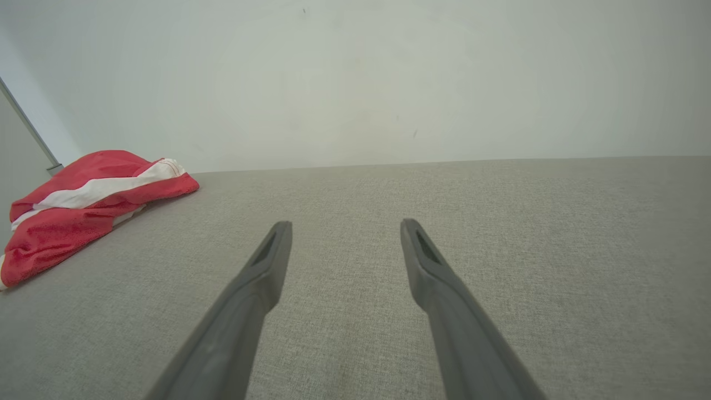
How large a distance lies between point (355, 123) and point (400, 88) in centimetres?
11.7

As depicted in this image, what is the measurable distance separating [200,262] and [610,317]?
34.3 centimetres

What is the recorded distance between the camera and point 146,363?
7.81 inches

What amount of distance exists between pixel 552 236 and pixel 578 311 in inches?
3.04

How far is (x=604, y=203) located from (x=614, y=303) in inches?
5.23

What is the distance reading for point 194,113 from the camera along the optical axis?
0.69 metres

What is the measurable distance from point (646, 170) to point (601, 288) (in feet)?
0.77

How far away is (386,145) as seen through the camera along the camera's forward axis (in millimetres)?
599

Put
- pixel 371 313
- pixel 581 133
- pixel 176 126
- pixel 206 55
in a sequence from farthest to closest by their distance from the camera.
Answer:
1. pixel 176 126
2. pixel 206 55
3. pixel 581 133
4. pixel 371 313

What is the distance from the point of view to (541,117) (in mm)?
490

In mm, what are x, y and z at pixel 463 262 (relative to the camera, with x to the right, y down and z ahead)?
(86, 34, 221)

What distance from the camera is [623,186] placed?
27.9 centimetres

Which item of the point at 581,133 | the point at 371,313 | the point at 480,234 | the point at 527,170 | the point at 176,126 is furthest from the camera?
the point at 176,126

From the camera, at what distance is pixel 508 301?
0.19m

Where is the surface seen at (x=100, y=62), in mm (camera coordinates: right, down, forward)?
(-695, -428, 691)

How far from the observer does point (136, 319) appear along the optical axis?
0.23m

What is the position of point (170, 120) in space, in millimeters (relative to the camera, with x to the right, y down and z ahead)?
(-512, -274, 728)

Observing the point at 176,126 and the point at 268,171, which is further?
the point at 176,126

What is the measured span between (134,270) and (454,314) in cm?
34.7

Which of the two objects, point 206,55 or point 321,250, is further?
point 206,55

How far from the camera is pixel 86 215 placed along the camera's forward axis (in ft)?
1.15

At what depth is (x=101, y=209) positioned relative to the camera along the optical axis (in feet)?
1.20

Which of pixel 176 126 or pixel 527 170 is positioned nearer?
pixel 527 170
